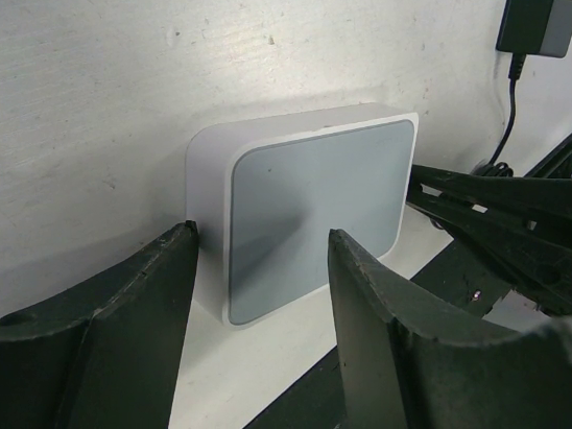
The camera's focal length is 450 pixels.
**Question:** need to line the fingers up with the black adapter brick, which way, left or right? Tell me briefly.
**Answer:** right

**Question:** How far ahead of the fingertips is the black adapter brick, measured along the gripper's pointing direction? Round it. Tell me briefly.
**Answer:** Roughly 16 centimeters.

